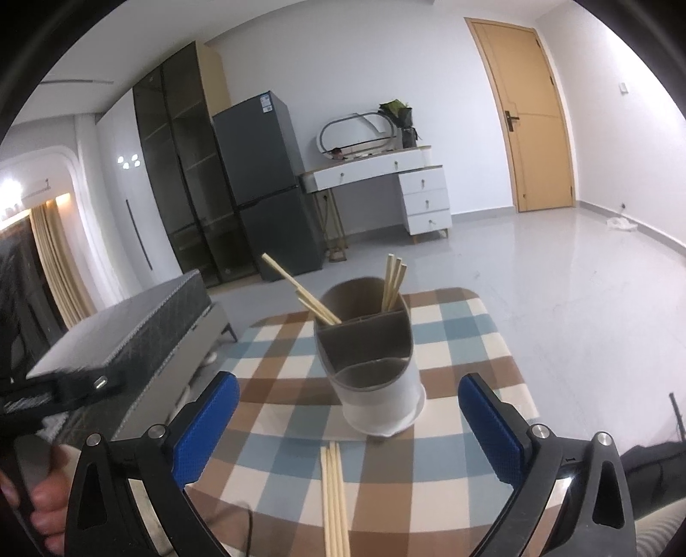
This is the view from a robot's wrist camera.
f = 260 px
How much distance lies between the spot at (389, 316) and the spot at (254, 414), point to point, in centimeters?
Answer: Best guess: 28.8 cm.
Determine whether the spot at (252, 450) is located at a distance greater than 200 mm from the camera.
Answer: Yes
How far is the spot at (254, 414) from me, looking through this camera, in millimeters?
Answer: It's 394 mm away.
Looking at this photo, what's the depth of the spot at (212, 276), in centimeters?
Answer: Roughly 211.7 cm.
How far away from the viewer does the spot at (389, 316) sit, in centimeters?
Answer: The spot at (389, 316) sits about 29.8 cm away.
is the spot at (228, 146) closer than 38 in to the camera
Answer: No
